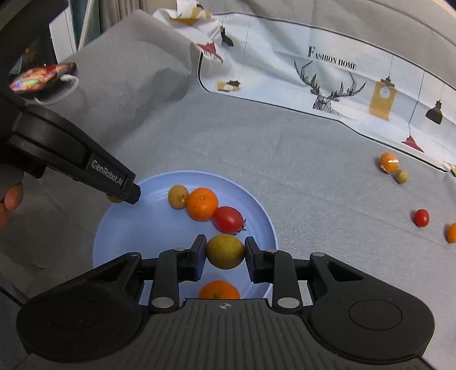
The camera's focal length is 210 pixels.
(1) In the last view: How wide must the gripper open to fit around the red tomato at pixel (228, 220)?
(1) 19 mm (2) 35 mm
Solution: (2) 35 mm
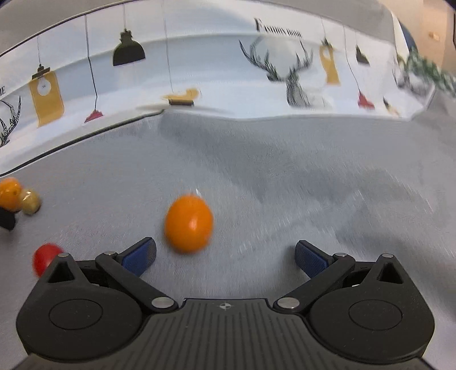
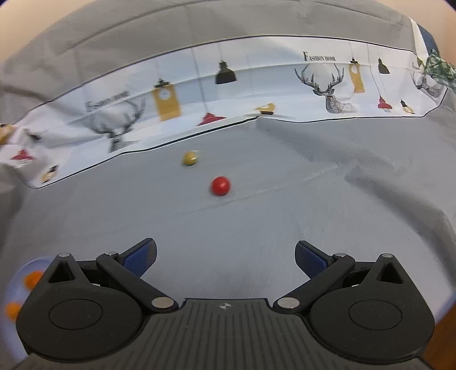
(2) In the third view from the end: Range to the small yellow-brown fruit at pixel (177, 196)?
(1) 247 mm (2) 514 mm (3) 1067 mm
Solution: (1) 247 mm
